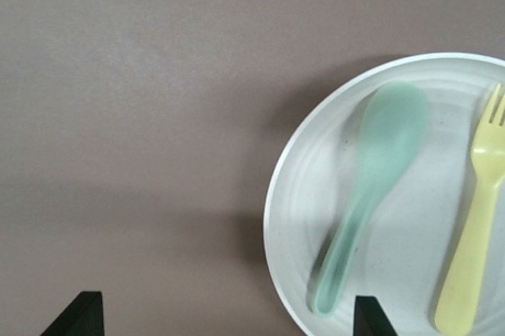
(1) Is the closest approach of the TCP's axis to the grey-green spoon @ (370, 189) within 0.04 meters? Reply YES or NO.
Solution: NO
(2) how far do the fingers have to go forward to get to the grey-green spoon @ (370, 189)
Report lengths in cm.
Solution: Roughly 9.2 centimeters.
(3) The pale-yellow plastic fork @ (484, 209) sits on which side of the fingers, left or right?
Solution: Pretty sure it's right.
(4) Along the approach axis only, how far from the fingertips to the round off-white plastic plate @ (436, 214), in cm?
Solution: Approx. 10.5 centimeters.
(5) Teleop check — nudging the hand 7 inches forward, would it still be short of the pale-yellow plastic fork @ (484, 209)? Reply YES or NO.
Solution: NO
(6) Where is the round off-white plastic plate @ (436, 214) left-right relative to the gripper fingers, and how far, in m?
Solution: Just about 0.124 meters to the right.
